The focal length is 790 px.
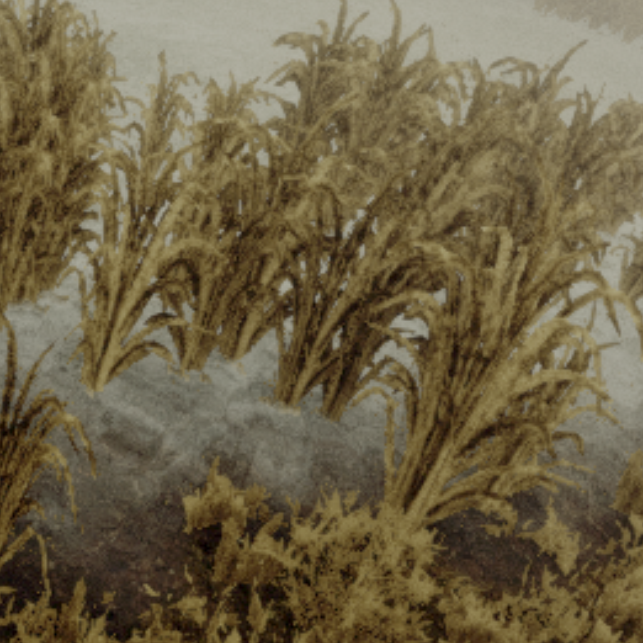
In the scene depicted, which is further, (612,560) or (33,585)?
(612,560)

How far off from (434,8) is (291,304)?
1469 cm

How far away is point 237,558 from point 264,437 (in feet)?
3.63

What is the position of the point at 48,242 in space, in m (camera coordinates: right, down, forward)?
(-1.73, -0.49, 4.74)

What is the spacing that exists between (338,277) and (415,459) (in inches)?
41.4

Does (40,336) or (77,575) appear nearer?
(77,575)

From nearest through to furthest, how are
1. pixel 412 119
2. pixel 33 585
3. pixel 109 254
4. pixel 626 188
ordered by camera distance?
1. pixel 33 585
2. pixel 109 254
3. pixel 412 119
4. pixel 626 188

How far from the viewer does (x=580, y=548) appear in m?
4.97

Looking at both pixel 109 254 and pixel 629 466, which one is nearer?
pixel 109 254

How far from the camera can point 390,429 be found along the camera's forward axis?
414 cm

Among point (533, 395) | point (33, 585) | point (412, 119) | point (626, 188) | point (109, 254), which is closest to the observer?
point (33, 585)

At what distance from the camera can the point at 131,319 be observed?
4.19 m

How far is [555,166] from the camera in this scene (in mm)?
6688

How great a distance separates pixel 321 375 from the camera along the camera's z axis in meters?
4.89

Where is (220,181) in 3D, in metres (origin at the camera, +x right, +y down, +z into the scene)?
(-0.63, -0.87, 4.75)

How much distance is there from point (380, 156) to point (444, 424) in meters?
2.07

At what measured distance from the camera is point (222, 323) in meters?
5.03

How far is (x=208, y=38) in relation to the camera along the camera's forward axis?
36.1ft

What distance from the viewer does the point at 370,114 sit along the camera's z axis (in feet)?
21.1

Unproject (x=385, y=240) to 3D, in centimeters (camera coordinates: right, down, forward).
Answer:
(32, -45, 431)

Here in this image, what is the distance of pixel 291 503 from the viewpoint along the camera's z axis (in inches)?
173

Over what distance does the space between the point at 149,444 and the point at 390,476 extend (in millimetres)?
1291

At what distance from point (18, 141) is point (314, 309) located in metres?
2.01
